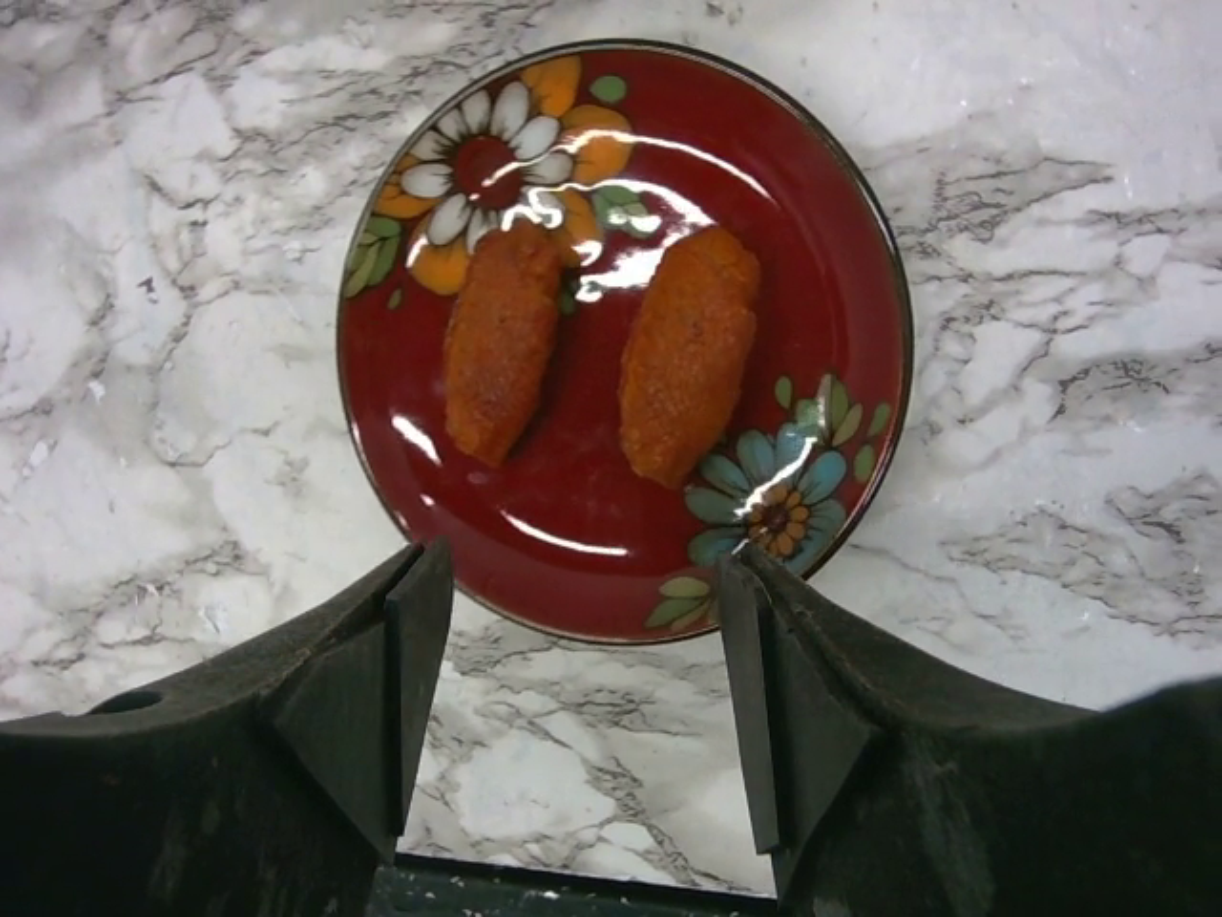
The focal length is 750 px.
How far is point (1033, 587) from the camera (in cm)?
19.9
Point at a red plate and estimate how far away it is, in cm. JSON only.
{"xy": [634, 144], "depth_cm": 19.6}
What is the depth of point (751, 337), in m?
0.19
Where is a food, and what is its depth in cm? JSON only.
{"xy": [694, 329], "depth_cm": 18.8}
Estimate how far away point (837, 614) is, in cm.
10.5
